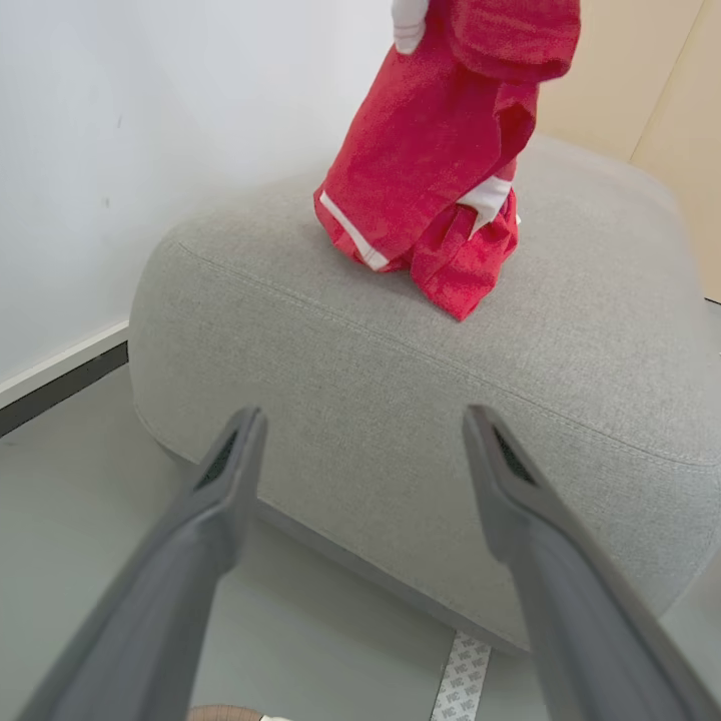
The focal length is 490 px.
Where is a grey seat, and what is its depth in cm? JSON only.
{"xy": [594, 351], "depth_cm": 37.1}
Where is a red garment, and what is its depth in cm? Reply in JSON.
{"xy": [429, 170], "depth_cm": 32.9}
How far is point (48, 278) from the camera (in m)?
0.580
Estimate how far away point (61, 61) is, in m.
0.484
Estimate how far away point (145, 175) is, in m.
0.643
